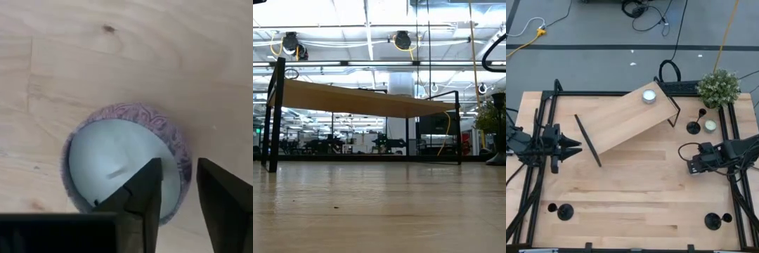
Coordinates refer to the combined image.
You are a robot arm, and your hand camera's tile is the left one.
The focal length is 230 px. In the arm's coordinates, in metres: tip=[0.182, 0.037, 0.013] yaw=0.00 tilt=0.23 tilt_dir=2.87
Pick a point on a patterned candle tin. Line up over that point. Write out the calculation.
Patterned candle tin: at (123, 165)
Where the gripper would land: (177, 167)
Gap right in the picture ≈ -0.025 m
Gap up in the picture ≈ 0.002 m
Picture right, in the arm's axes = (cos(yaw), sin(yaw)) = (cos(0.00), sin(0.00)) = (1.000, 0.000)
Picture up, in the arm's axes = (-sin(yaw), cos(yaw)) = (0.000, 1.000)
Move = gap right × picture right + gap up × picture up = -0.025 × (1.000, 0.000) + 0.002 × (0.000, 1.000) = (-0.025, 0.002) m
Goal = tip + move = (0.182, 0.037) + (-0.025, 0.002) = (0.157, 0.039) m
Length of the move = √((-0.025)² + 0.002²) = 0.025 m
Lined up already (within 0.02 m)? 0.025 ≥ 0.02, so no
